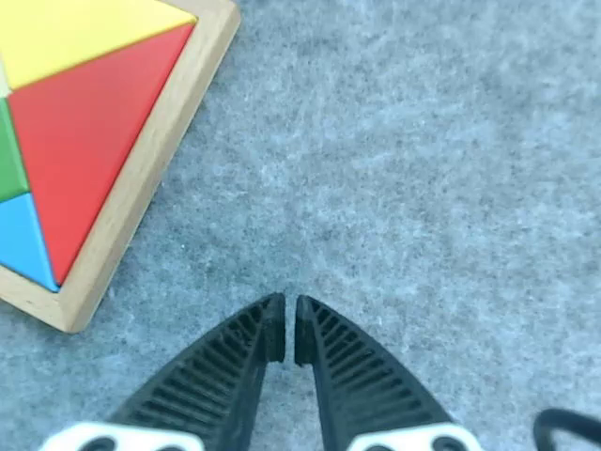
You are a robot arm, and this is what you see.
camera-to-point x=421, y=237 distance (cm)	13.8
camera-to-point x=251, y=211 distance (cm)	14.2
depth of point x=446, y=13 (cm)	14.7
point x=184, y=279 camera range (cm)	14.1
